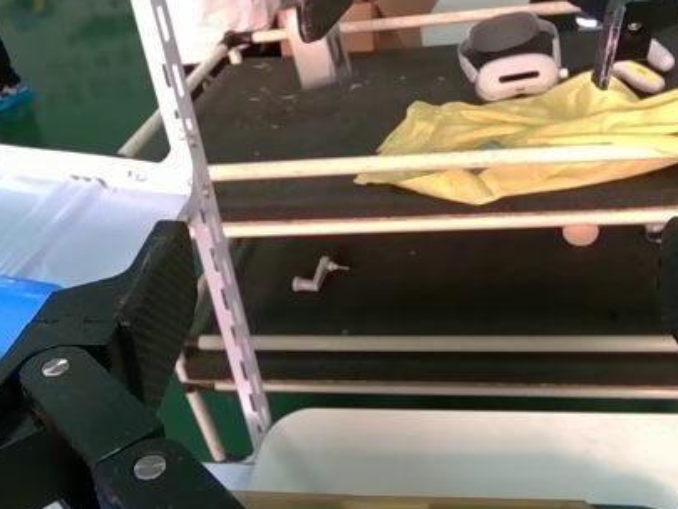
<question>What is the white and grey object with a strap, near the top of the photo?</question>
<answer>It looks like a VR headset</answer>
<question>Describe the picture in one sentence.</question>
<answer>A black gripper is in front of a rack with dark shelves and pale rails, which holds a crumpled yellow cloth or bag, a white headset-like device and a few small items, above a green floor.</answer>
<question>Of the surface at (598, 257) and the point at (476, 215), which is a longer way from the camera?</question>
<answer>The surface at (598, 257).</answer>
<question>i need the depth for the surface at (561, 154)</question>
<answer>Roughly 1.05 metres.</answer>
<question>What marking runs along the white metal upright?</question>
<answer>A row of slots</answer>
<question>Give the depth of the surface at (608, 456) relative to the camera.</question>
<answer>Roughly 0.76 metres.</answer>
